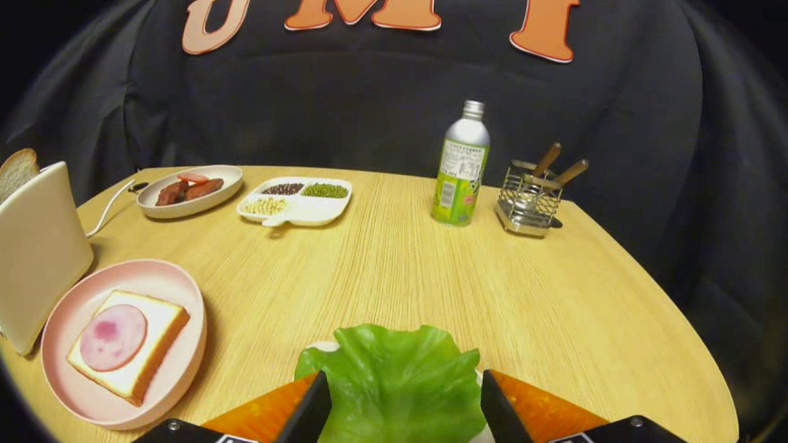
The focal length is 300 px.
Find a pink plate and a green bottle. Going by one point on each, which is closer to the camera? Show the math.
Pink plate: pixel (174, 283), depth ~ 22.7 cm
Green bottle: pixel (461, 165), depth ~ 37.7 cm
Compare the depths: 22.7 < 37.7
Answer: pink plate
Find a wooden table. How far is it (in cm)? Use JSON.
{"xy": [400, 283], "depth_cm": 30.7}
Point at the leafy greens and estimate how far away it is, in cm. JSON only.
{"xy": [400, 409], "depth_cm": 15.8}
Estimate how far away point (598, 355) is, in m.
0.23
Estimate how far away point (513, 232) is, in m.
0.45
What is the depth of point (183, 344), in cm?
18.2
